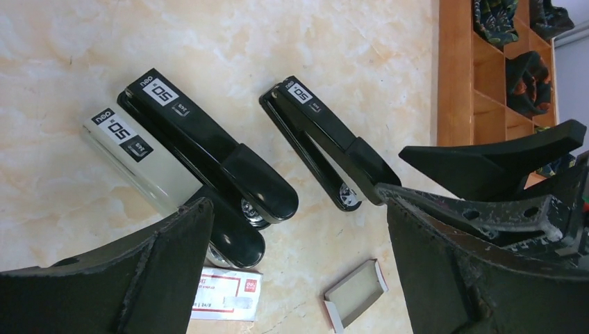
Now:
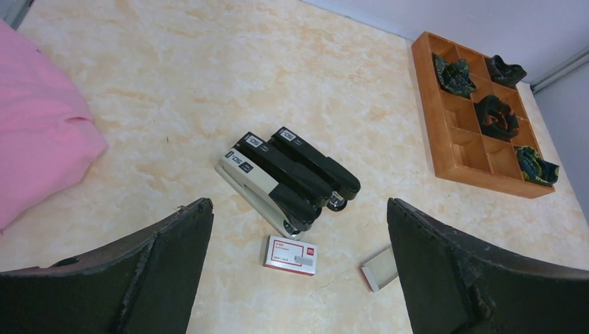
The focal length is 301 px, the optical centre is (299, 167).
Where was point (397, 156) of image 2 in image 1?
[396, 126]
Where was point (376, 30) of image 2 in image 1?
out of view
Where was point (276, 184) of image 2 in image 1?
[198, 186]
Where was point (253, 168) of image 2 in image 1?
[153, 150]
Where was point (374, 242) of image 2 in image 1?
[346, 257]
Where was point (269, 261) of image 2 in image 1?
hidden
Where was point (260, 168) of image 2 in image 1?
[168, 152]
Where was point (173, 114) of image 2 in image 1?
out of view
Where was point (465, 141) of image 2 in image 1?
[481, 111]
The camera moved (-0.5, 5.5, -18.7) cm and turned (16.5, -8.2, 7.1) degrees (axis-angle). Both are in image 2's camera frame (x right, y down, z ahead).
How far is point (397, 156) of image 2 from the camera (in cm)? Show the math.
Same point in image 1: (396, 126)
Lens distortion: small
With the camera's turn undone = (396, 126) rotated by (-16.5, 8.2, -7.1) degrees = (445, 198)
Shift in x = 445 - 397 = 48 px
Pixels from centre = 445 - 299 = 146 px
Depth = (focal length * move right - pixels from centre * move ahead) / shift = (301 * (-0.5) - 146 * (-18.7)) / 48 = (-150.5 - (-2730.2)) / 48 = 2579.7 / 48 = 53.7 cm
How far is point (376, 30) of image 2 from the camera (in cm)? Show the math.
Same point in image 1: out of view, so can't triangulate
Depth by eye ~ 68.8 cm
